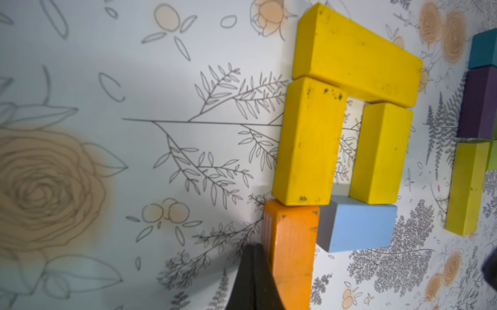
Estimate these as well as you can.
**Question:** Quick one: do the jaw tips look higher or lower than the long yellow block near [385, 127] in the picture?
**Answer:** The jaw tips are lower in the picture.

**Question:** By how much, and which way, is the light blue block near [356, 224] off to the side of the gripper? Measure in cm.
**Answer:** It's 6.4 centimetres right.

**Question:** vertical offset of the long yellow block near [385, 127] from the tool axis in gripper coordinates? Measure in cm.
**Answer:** It's 5.3 centimetres up in the gripper's frame.

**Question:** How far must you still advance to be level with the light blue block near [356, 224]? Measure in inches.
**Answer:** Approximately 0.6 inches.

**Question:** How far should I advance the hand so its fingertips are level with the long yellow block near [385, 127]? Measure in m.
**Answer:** 0.041 metres from the fingertips.

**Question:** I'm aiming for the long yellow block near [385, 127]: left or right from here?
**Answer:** It's right for the long yellow block near [385, 127].

